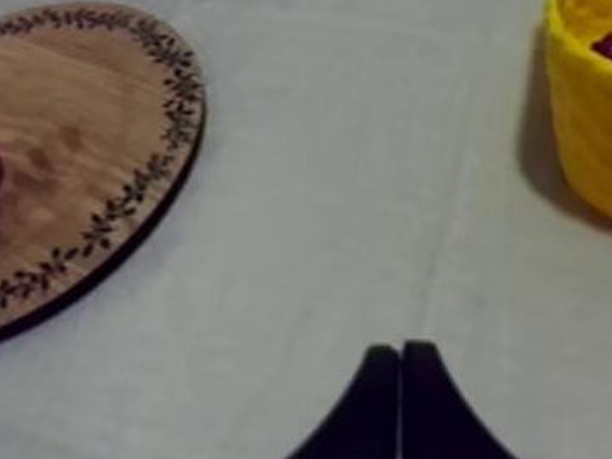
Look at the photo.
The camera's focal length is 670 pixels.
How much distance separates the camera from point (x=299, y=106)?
405 millimetres.
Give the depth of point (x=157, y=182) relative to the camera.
It's roughly 357 millimetres from the lens.
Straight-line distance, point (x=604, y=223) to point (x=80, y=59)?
About 362 millimetres.
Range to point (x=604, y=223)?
The depth is 332 millimetres.
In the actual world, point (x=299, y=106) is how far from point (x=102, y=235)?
About 145 millimetres, straight-line.
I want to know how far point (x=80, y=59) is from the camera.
Somewhere near 451 millimetres.
